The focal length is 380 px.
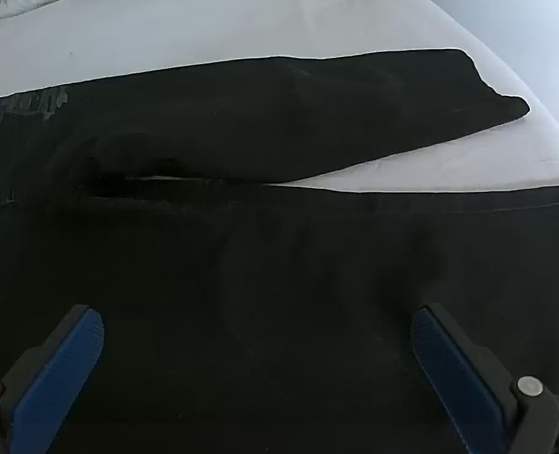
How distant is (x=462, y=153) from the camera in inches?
14.20

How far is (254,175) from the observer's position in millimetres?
325

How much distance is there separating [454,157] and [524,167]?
88mm

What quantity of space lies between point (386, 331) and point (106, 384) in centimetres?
17.7

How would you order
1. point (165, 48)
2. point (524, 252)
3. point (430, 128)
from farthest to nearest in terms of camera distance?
point (165, 48), point (430, 128), point (524, 252)

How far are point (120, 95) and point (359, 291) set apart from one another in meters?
0.342

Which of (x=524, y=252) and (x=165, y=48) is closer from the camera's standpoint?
(x=524, y=252)

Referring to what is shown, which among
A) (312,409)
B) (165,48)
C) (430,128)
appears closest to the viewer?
(312,409)

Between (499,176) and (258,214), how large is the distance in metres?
0.253

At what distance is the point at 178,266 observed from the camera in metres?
0.251

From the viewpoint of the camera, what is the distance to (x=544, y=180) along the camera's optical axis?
1.092 feet

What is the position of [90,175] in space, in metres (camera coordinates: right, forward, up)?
(-0.168, 0.303, 0.044)

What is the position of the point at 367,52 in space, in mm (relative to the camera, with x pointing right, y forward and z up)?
(141, 525, 268)

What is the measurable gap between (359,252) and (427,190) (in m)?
0.111

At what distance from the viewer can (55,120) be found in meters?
0.362

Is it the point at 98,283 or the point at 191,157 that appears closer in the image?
the point at 98,283

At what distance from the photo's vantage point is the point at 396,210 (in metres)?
0.294

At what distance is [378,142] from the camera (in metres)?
0.351

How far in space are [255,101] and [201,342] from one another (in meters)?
0.267

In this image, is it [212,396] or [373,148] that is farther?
[373,148]

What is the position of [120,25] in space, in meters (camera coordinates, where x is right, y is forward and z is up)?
(-0.326, 0.639, 0.412)

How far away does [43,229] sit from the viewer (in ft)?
0.858

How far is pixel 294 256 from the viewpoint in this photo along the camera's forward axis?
0.264 m
